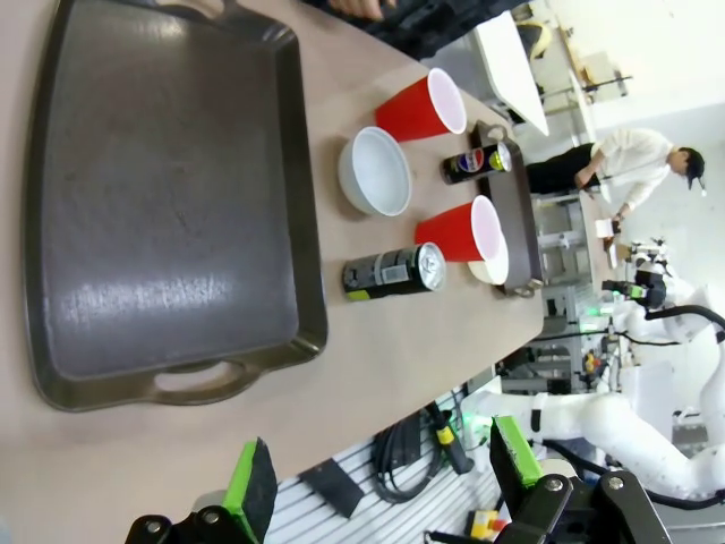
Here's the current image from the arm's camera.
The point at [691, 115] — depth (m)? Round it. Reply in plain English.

The camera is 2.85 m from the point at [691, 115].

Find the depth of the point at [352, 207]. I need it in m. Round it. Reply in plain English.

0.52 m.

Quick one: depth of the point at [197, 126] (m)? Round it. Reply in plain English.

Close to 0.36 m.

